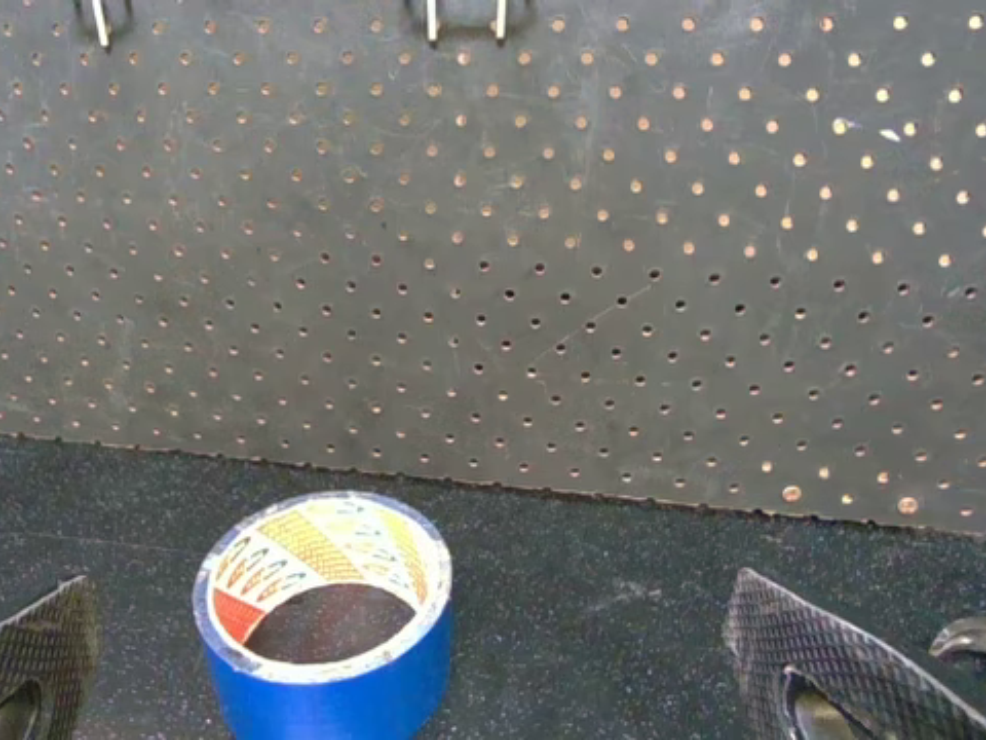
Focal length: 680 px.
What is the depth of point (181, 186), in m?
0.33
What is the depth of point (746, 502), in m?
0.33
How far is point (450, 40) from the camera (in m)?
0.28
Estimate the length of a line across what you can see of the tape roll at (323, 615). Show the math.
Actual size ≈ 8.6 cm
Opposite edges: (196, 615), (450, 615)
Size in pixels = 450 - 196 = 254 px
